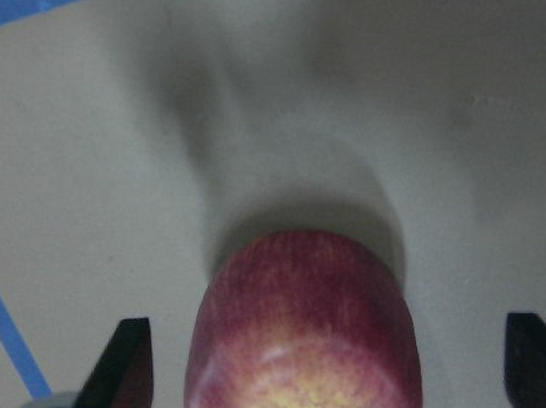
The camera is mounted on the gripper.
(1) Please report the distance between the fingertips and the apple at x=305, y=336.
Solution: 1.0 cm
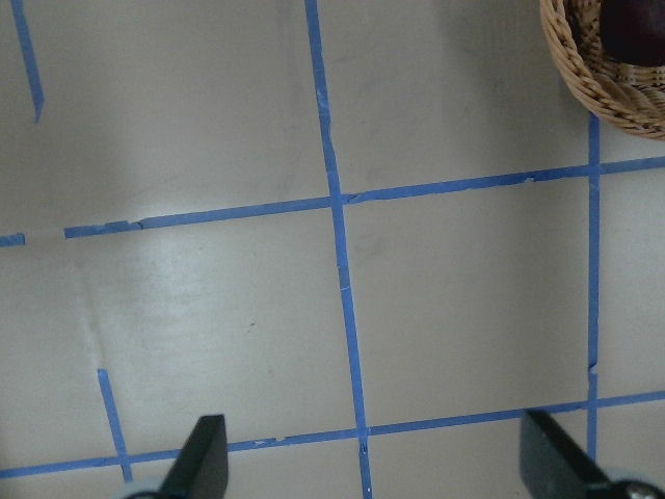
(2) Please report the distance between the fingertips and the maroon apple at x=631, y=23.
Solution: 36.1 cm
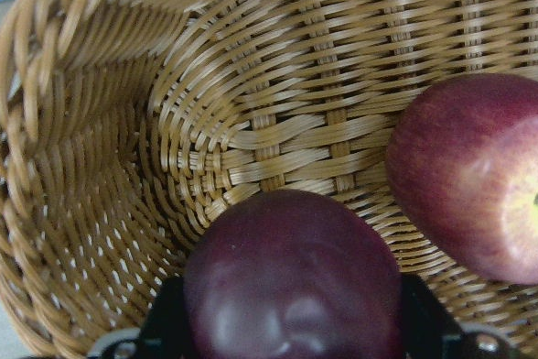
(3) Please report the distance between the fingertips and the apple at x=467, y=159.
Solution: 7.9 cm
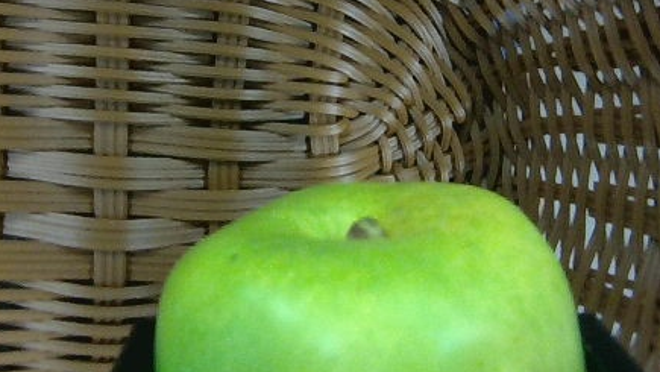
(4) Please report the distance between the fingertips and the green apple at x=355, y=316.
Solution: 5.3 cm
